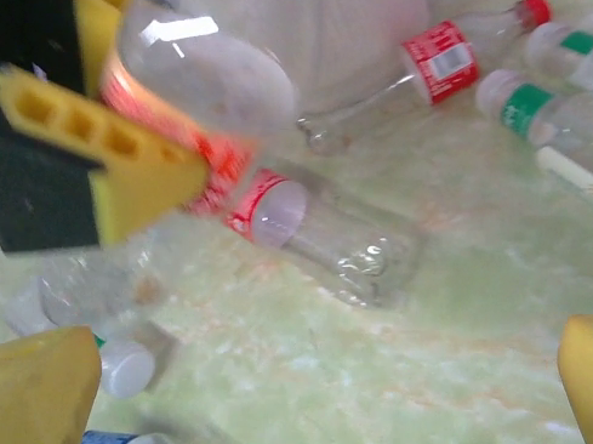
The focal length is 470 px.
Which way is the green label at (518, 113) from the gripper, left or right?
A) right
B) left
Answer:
A
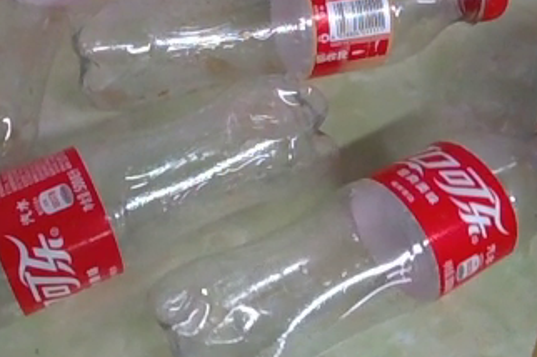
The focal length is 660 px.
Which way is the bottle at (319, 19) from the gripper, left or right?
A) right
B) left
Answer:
A
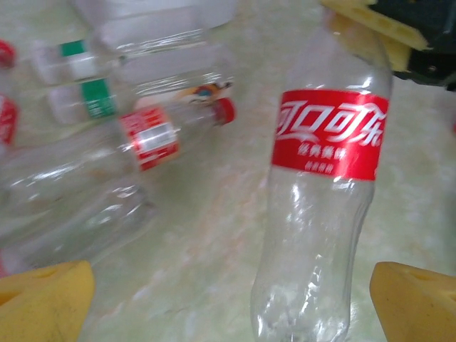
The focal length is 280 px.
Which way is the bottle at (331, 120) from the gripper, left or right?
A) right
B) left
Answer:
A
